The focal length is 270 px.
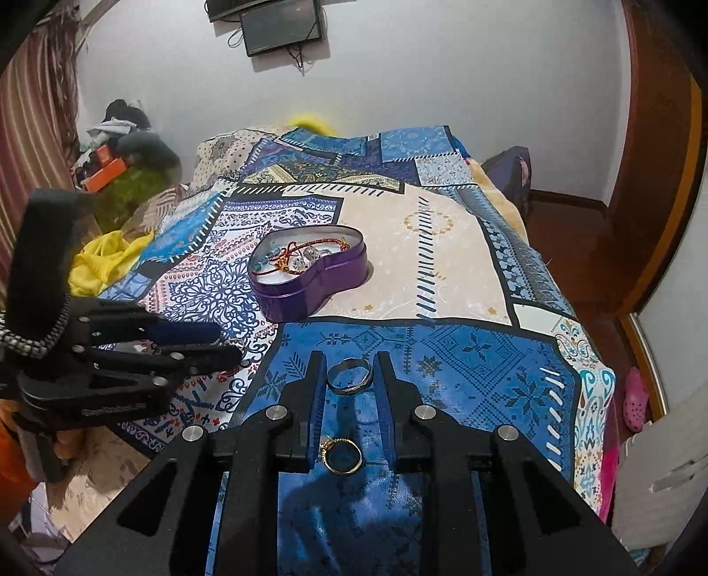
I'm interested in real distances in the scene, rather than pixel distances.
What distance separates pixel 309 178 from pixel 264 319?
0.783 feet

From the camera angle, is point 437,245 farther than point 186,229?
No

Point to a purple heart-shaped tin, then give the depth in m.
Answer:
(309, 301), 0.199 m

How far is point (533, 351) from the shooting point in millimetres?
149

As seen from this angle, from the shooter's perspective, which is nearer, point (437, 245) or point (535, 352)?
point (535, 352)

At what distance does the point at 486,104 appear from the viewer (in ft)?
3.394

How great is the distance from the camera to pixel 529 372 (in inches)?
5.12

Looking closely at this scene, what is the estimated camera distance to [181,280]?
26.0cm

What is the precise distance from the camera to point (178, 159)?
4.645 ft

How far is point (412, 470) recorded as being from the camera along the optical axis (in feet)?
0.212

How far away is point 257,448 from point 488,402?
0.116m

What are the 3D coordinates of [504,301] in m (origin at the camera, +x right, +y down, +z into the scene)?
(0.121, 0.006, 0.183)

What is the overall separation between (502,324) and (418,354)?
6.8cm

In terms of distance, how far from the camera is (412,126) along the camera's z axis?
121.1cm

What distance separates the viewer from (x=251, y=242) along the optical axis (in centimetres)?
29.6

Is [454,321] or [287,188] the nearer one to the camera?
[454,321]

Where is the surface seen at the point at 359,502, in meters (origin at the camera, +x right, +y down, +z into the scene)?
(0.007, 0.098, 0.101)

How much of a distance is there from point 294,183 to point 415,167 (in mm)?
361

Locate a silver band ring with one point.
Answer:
(349, 377)
